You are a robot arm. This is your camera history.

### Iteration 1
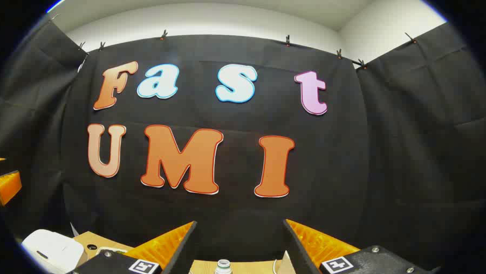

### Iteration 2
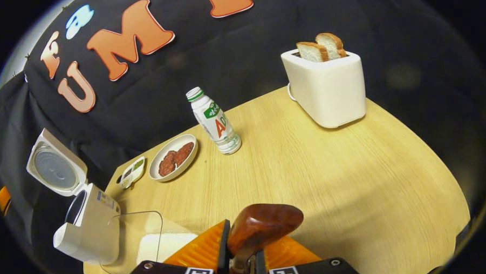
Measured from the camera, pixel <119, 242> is 29.4 centimetres away.
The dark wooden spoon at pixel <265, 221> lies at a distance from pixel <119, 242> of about 49.5 centimetres.
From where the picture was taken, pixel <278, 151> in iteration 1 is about 74.8 centimetres away.
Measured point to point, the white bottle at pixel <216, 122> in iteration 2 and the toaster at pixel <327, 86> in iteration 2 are 24.2 centimetres apart.
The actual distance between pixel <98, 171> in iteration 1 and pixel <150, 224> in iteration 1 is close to 42.1 centimetres.
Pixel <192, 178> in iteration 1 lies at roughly 69.3 centimetres from the camera.
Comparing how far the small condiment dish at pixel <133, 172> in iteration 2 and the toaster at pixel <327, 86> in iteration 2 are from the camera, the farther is the small condiment dish.
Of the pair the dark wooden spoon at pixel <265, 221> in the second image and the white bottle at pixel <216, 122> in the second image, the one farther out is the white bottle.
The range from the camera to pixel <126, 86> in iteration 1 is 74.9 centimetres.
